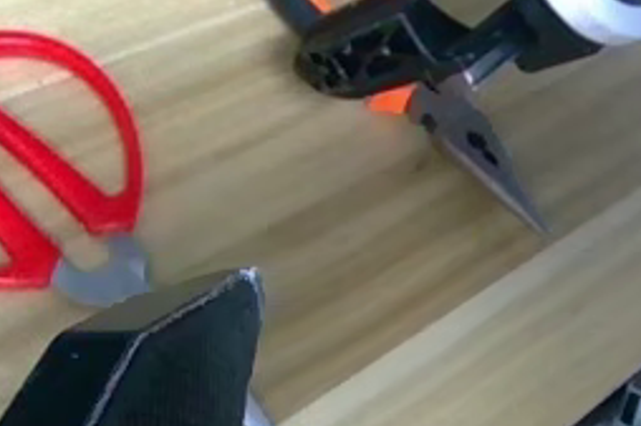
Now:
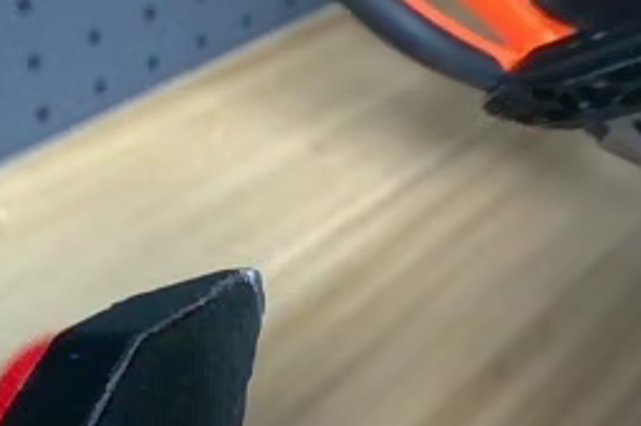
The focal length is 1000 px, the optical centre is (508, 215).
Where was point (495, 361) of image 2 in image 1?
[417, 156]
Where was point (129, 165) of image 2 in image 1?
out of view
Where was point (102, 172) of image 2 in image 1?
out of view
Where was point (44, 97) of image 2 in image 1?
out of view
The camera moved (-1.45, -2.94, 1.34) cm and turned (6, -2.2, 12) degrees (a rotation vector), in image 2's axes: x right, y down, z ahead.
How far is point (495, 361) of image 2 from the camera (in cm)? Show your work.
Match in image 1: (417, 156)
Lens distortion: small
With the camera's turn undone = (417, 156) rotated by (-6, 2.2, -12) degrees = (456, 276)
Parallax in y = 276 − 361 = -85 px
Pixels from centre = 276 − 215 = 61 px
Depth = (focal length × move down − pixels from centre × move ahead) ÷ parallax = (1000 × (-2.94) − 61 × 1.34) ÷ (-85) = (-2940 − 81.74) ÷ (-85) = -3021.74 ÷ (-85) = 35.5 cm
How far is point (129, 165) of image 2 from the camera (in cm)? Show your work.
Match in image 1: out of view, so can't triangulate
Depth ≈ 37.2 cm
